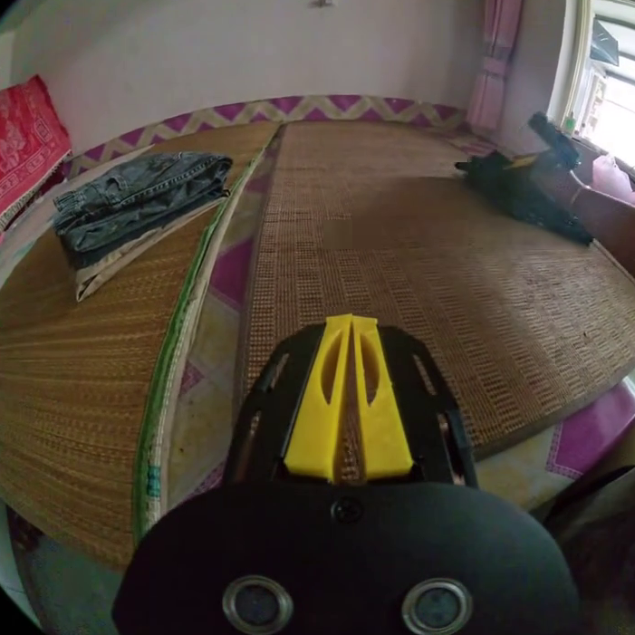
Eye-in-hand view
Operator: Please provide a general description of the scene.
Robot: The photograph shows a room with woven mats laid out before a pale wall, viewed from behind a black gripper with yellow fingers. A stack of folded garments rests on the left, near a red patterned textile. On the right, a dark item lies near a bright window with a pink curtain beside it.
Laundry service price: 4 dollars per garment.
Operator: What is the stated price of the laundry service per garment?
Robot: 4 dollars
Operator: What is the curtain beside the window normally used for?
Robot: It is normally used to block light and provide privacy.
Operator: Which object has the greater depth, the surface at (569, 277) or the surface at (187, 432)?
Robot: surface at (569, 277)
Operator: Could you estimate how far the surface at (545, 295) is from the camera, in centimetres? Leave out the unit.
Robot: 39.6
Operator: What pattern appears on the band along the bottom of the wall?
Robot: The band bears a zigzag pattern with purple triangular shapes.
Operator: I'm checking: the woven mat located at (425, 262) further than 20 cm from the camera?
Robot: Yep.
